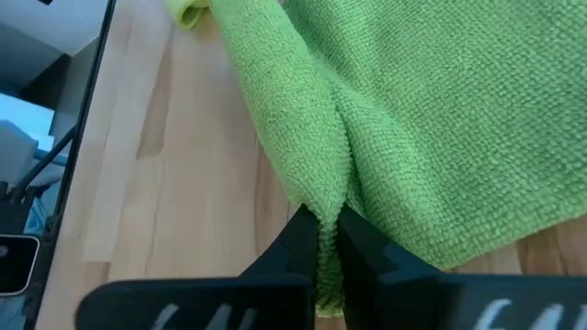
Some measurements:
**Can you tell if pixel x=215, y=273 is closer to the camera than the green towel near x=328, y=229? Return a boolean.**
False

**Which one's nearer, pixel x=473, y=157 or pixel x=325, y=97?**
pixel x=473, y=157

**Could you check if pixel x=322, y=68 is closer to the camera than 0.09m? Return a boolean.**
False

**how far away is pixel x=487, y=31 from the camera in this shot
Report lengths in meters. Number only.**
0.107

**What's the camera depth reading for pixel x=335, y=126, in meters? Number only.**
0.117

